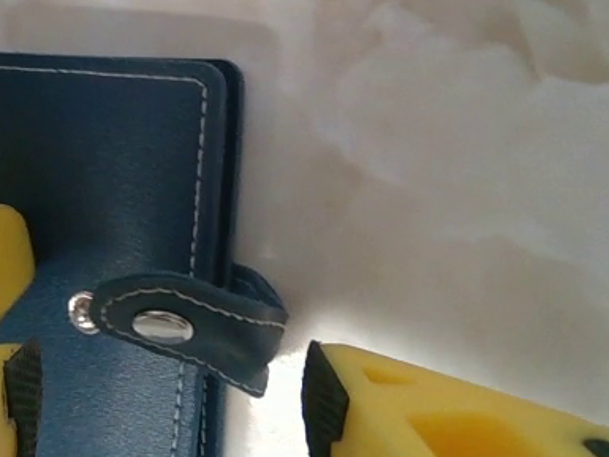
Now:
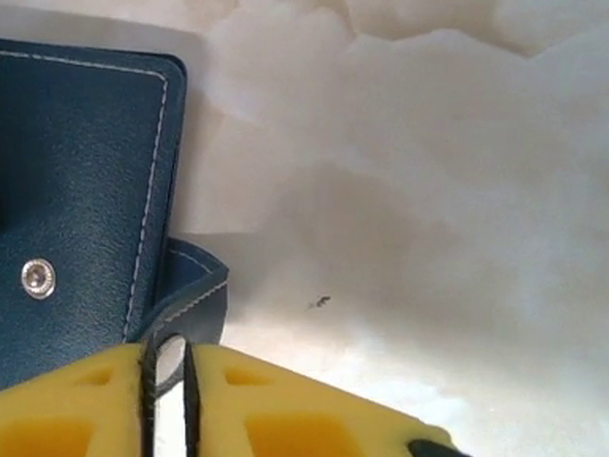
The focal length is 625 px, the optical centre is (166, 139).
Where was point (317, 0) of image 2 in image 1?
[486, 34]
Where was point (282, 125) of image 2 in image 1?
[439, 190]
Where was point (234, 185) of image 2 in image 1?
[378, 260]
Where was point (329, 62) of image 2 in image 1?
[503, 112]
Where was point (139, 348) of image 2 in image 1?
on the gripper
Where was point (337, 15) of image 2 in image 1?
[514, 52]
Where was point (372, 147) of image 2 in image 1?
[563, 223]
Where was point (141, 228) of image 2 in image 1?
moved
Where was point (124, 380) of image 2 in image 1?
on the gripper
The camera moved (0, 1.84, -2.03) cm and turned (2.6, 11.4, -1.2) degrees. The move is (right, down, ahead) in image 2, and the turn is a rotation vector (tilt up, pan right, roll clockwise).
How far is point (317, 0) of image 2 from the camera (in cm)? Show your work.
Same point in image 1: (486, 34)
Lens distortion: small
Corrected for the turn = (486, 34) rotated by (-2.6, -11.4, 1.2) degrees = (342, 75)
Disparity in y = 75 − 0 = 75 px
Pixels from centre = 75 − 139 = -64 px
Depth = (focal length × move down − pixels from centre × move ahead) ÷ disparity = (625 × 1.84 − (-64) × (-2.03)) ÷ 75 = (1150 − 129.92) ÷ 75 = 1020.08 ÷ 75 = 13.6 cm
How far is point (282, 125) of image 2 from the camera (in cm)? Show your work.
Same point in image 1: (439, 190)
Lens distortion: small
Corrected for the turn = (439, 190) rotated by (-2.6, -11.4, 1.2) degrees = (301, 219)
Disparity in y = 219 − 125 = 94 px
Pixels from centre = 219 − 139 = 80 px
Depth = (focal length × move down − pixels from centre × move ahead) ÷ disparity = (625 × 1.84 − 80 × (-2.03)) ÷ 94 = (1150 − (-162.4)) ÷ 94 = 1312.4 ÷ 94 = 14.0 cm
